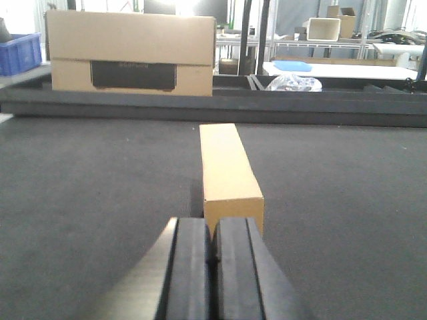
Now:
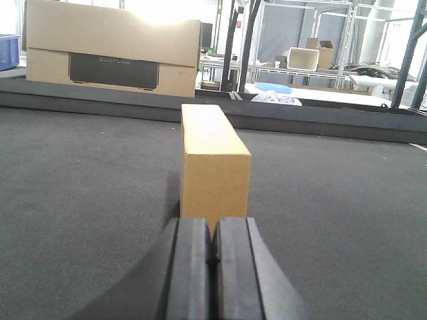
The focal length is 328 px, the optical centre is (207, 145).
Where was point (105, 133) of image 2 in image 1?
[130, 140]
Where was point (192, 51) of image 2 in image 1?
[207, 50]
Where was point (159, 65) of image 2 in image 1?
[176, 66]
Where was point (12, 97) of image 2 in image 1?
[41, 107]
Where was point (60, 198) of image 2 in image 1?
[96, 216]
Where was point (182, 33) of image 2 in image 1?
[197, 33]
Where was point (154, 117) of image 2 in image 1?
[174, 118]
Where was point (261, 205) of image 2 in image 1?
[281, 213]
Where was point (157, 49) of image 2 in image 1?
[173, 51]
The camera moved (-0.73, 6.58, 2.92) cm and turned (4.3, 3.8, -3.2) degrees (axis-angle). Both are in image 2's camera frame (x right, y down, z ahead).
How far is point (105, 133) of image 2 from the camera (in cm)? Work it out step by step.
In image 1: (130, 140)
Lens distortion: small
Corrected for the turn = (130, 140) rotated by (-4.3, -3.8, 3.2) degrees = (106, 160)
Parallax in y = 160 - 133 = 27 px
Pixels from centre = 160 - 145 = 15 px
Depth = (focal length × move down - pixels from centre × move ahead) / parallax = (328 × 6.58 - 15 × 2.92) / 27 = (2158.24 - 43.8) / 27 = 2114.44 / 27 = 78.3 cm
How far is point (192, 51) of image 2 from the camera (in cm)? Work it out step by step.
In image 1: (207, 50)
Lens distortion: small
Corrected for the turn = (207, 50) rotated by (-4.3, -3.8, 3.2) degrees = (190, 76)
Parallax in y = 76 - 51 = 25 px
Pixels from centre = 76 - 145 = -69 px
Depth = (focal length × move down - pixels from centre × move ahead) / parallax = (328 × 6.58 - (-69) × 2.92) / 25 = (2158.24 - (-201.48)) / 25 = 2359.72 / 25 = 94.4 cm
